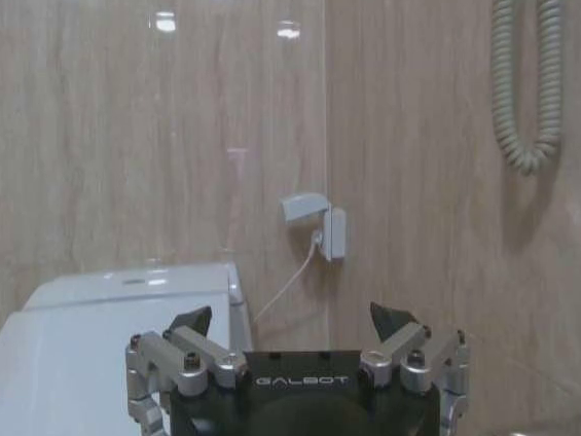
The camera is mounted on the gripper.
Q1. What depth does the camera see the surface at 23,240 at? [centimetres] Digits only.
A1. 77.5

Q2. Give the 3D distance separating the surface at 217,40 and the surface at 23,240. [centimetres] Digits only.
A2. 60.3

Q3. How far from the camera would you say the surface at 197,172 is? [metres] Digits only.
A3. 0.847

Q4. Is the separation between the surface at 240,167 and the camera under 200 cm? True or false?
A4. true

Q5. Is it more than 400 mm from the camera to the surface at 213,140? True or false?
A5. true

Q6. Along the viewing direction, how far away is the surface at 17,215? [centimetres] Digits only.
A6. 77.0

